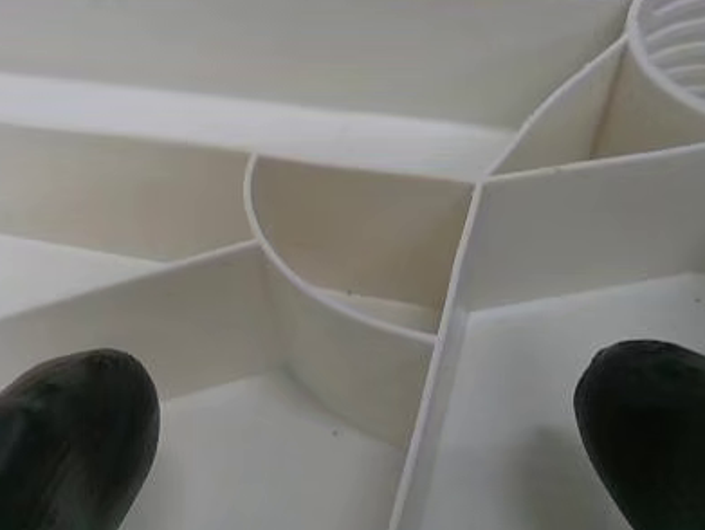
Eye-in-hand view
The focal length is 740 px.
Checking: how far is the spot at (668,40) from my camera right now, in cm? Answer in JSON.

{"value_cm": 15.1}

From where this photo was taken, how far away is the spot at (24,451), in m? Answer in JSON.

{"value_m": 0.063}

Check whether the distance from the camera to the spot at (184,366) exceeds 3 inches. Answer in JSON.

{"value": true}

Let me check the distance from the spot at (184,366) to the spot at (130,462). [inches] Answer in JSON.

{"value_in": 1.3}

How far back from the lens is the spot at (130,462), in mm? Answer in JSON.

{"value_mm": 92}

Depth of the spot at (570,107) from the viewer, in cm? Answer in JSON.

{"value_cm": 14.4}

